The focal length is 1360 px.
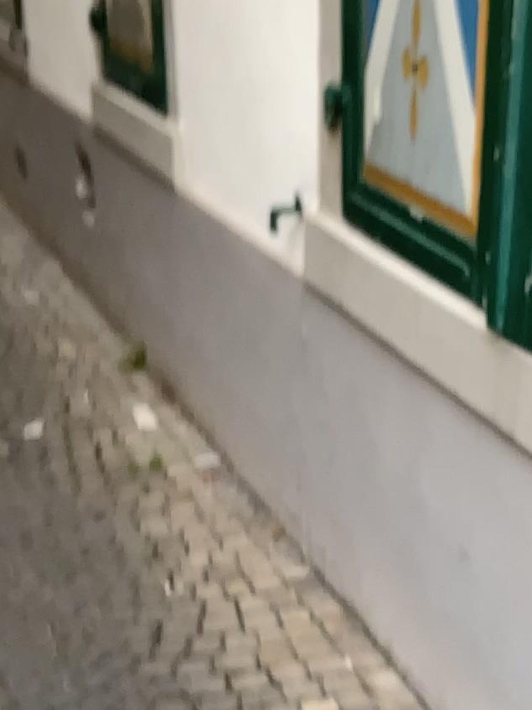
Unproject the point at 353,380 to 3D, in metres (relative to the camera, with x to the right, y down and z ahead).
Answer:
(0.18, 0.05, 2.86)

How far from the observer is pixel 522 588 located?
215cm

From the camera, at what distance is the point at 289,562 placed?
3.27 meters

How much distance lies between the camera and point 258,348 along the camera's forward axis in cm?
350

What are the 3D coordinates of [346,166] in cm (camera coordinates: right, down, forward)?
(16, -37, 274)

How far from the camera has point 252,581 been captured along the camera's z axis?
3.19 meters

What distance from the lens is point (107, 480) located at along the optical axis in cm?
388

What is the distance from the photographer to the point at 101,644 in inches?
116

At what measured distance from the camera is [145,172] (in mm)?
4486

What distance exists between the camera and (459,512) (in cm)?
237

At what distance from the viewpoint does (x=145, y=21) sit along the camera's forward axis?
432cm
